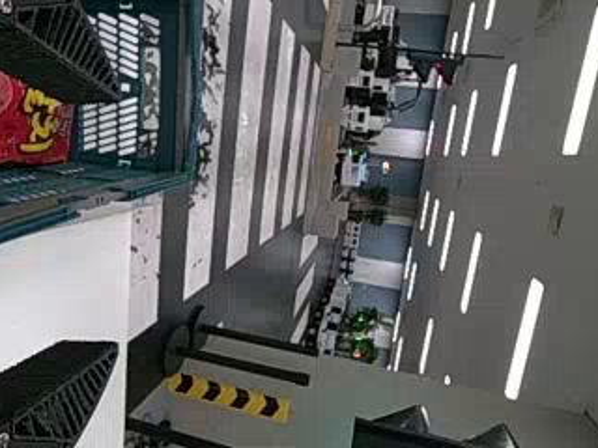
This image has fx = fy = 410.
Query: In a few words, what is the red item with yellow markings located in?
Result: In the plastic crate
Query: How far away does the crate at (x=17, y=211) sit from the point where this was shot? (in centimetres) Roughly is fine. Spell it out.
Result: Twenty-five centimetres.
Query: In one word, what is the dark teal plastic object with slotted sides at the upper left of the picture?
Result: Crate
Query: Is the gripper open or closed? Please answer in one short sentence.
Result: The gripper is open.
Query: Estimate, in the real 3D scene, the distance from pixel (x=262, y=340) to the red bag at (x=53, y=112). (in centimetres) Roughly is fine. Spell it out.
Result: Two hundred sixty-four centimetres.
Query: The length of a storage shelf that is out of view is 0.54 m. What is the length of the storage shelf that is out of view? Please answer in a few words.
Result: 0.54 m
